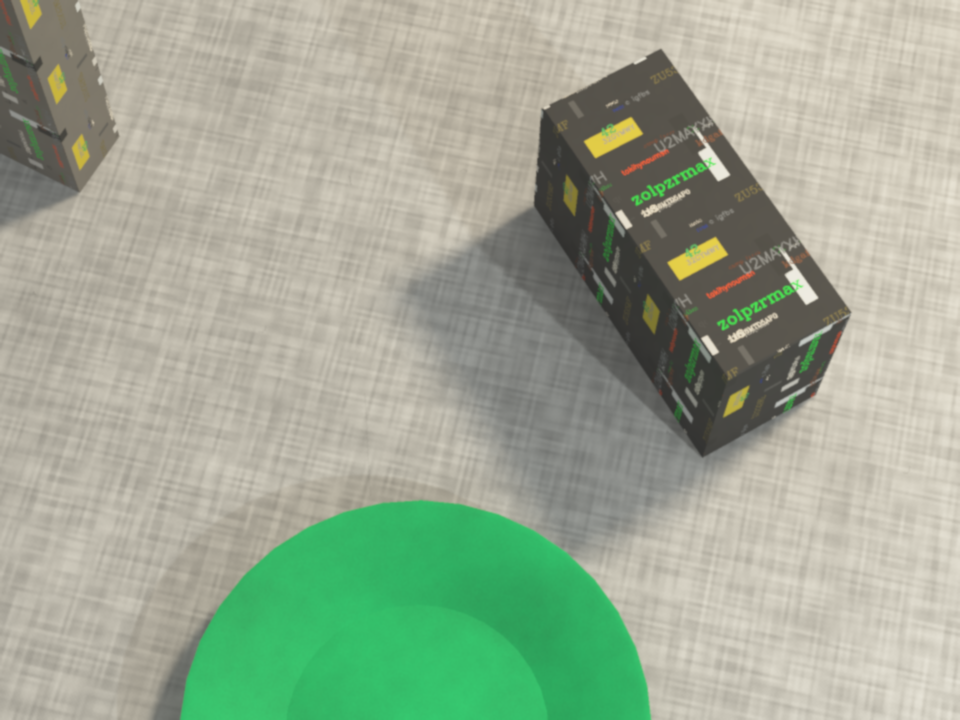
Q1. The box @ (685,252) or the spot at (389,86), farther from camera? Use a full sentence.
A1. Depth comparison of the box @ (685,252) and the spot at (389,86): the farther is the spot at (389,86).

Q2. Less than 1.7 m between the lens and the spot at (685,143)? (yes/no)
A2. yes

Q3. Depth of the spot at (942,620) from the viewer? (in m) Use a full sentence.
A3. The distance between the lens and the spot at (942,620) is 0.912 m.

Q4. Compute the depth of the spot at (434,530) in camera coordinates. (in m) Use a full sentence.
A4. The camera is separated from the spot at (434,530) by 0.907 m.

